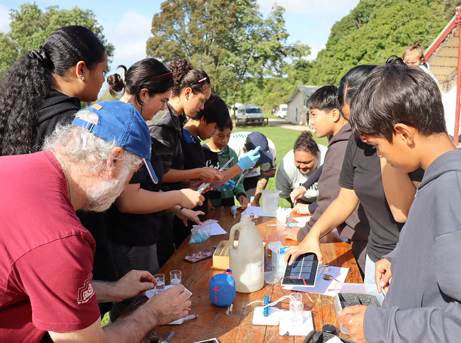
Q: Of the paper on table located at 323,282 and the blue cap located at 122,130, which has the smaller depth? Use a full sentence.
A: Weighing the paper on table located at 323,282 against the blue cap located at 122,130 for camera distance, the nearer is the blue cap.
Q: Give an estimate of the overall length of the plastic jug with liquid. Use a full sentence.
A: The actual length of the plastic jug with liquid is close to 0.26m.
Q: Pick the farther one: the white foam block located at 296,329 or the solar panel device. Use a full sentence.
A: Between the white foam block located at 296,329 and the solar panel device, the one lying at greater depth is the solar panel device.
